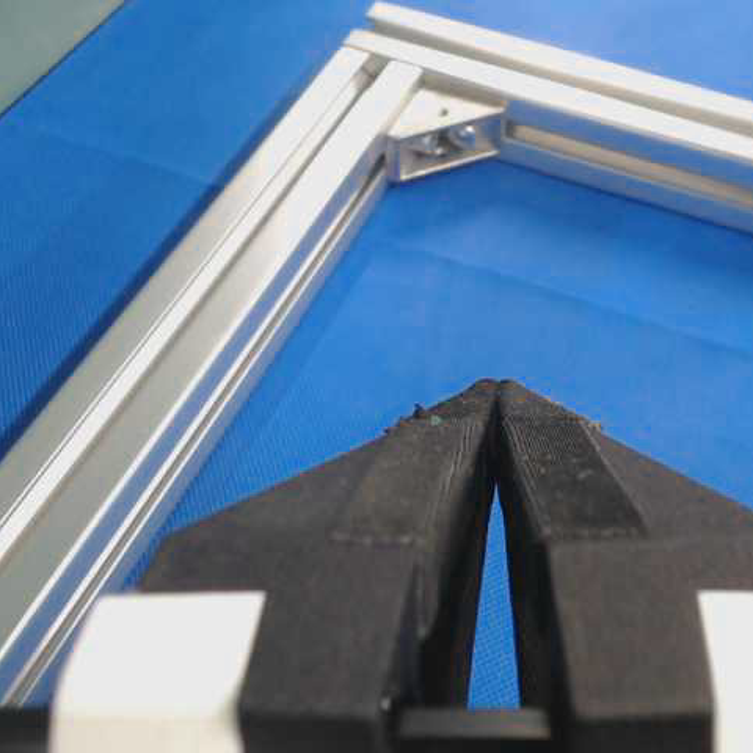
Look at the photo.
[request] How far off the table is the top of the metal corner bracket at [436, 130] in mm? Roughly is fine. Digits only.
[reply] 20
